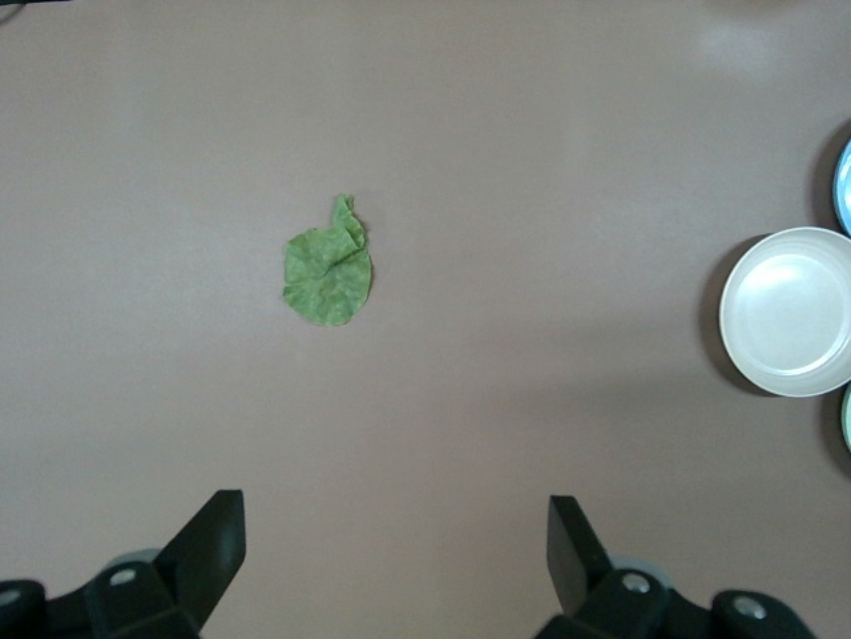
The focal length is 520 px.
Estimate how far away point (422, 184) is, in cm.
60.0
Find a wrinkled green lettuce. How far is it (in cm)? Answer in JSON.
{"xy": [329, 266], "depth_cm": 59.2}
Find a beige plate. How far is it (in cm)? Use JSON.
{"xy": [787, 313], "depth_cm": 60.7}
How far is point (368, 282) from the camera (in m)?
0.600
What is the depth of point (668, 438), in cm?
62.6
